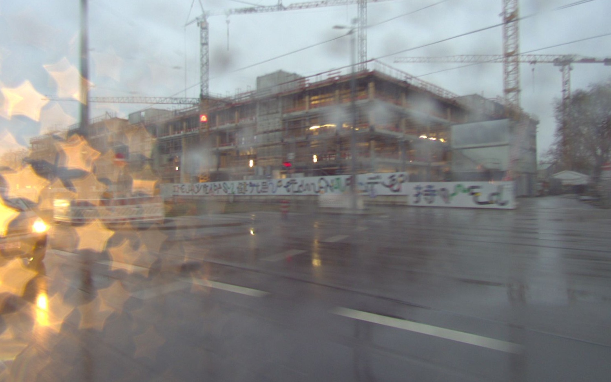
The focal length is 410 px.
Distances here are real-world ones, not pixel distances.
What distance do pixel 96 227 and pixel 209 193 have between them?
155 ft

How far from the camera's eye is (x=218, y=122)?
240 feet

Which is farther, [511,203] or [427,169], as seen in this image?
[427,169]

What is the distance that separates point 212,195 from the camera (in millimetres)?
51639

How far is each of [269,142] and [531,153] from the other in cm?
3624

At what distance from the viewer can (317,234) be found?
1268 cm

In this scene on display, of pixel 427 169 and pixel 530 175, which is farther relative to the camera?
pixel 427 169

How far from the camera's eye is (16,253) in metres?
8.10

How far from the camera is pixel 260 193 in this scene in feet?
178

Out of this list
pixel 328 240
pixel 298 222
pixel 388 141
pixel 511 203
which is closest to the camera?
pixel 328 240

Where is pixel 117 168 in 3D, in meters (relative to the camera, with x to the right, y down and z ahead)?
(-7.95, -0.95, 17.00)

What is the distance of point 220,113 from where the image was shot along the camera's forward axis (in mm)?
72850

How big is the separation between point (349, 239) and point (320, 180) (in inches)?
1338

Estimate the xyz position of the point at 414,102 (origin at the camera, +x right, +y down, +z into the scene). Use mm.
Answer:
(17748, -14045, 66445)

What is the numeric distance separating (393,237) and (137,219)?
33.0 ft

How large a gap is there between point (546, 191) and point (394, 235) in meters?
52.8

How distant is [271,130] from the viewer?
6375cm

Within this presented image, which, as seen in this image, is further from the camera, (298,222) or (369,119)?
(369,119)

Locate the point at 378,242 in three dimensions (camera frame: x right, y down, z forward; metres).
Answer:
(1.90, 1.30, 10.71)

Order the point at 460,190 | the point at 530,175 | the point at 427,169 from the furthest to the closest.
the point at 427,169
the point at 530,175
the point at 460,190

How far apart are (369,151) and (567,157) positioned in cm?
2421

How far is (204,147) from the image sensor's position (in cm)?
7026

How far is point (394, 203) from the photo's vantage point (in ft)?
124
